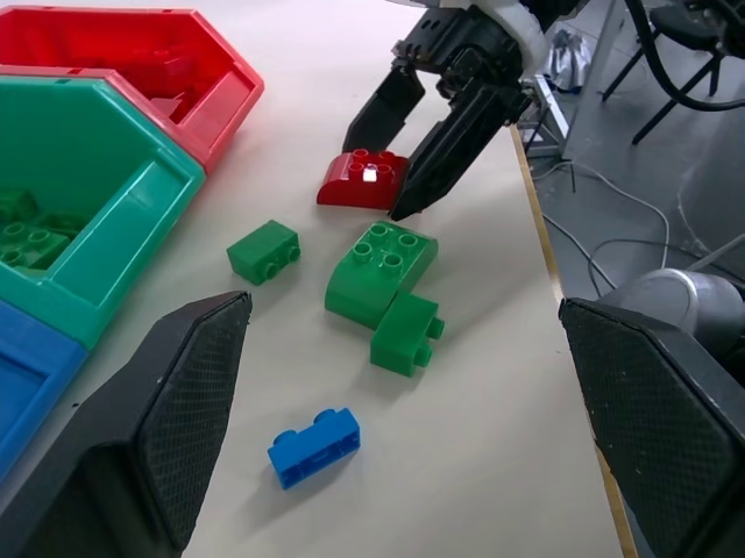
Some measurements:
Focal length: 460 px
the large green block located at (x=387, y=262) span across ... 3.2 centimetres
